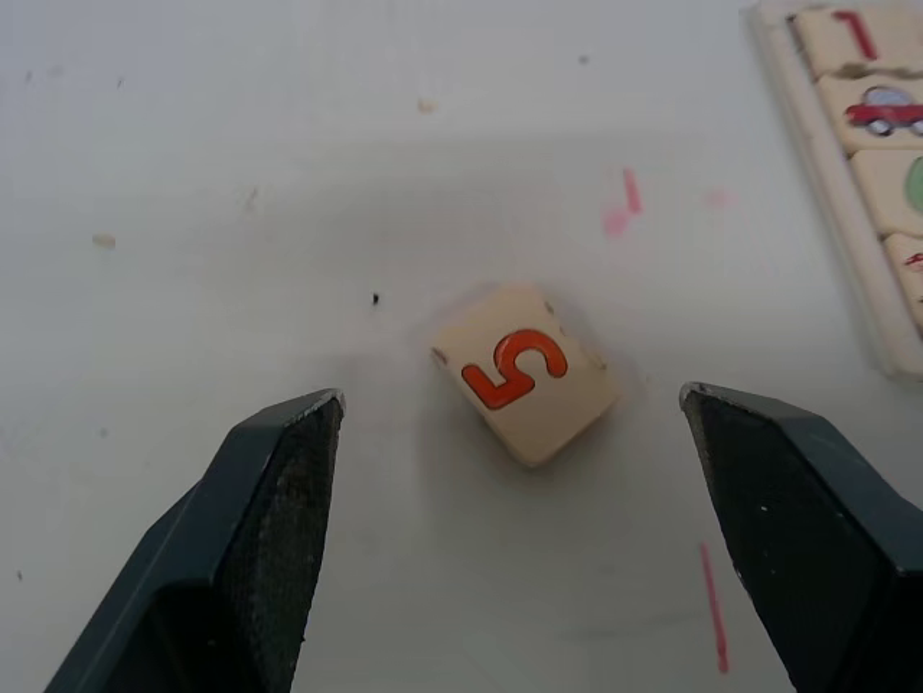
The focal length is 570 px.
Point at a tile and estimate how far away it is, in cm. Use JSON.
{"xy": [540, 389], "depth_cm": 11.9}
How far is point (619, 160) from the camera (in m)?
0.15
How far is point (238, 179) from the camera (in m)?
0.15
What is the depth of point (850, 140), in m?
0.15
